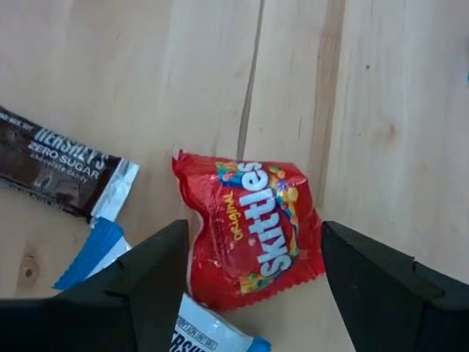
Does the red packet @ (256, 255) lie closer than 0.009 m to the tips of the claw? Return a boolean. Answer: False
